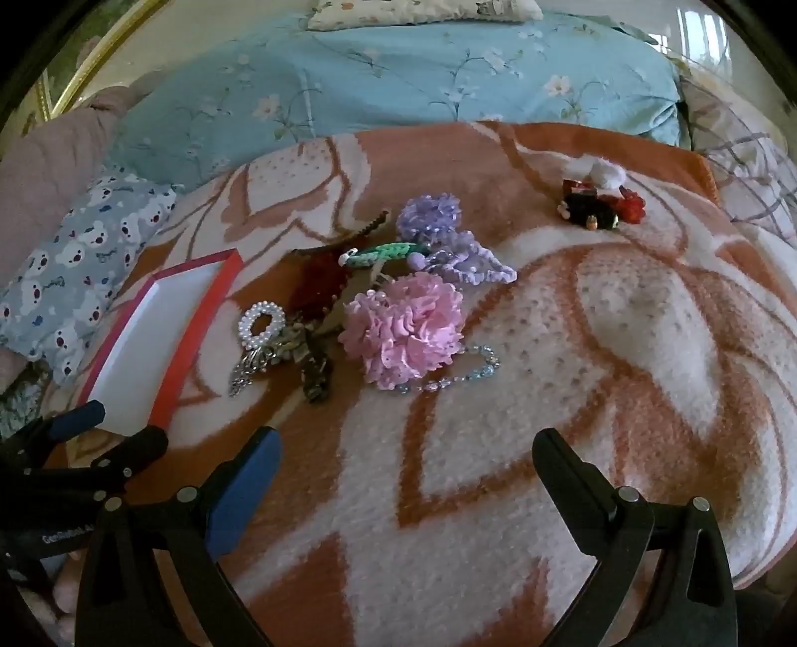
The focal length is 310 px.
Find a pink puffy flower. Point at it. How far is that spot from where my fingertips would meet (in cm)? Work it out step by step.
Where the fingertips would meet: at (406, 428), depth ≈ 12.9 cm
Pink puffy flower: at (402, 329), depth ≈ 19.1 cm
Ahead = object depth - fingertip depth = 19.1 - 12.9 = 6.2 cm
Right of the fingertips ≈ -0.2 cm
Down from the fingertips ≈ -4.5 cm
Distance = √(ahead² + right² + down²) = √(6.2² + (-0.2)² + (-4.5)²) = 7.7 cm
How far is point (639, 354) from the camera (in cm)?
17.2
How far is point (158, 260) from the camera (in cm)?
47.2
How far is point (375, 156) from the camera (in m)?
0.460
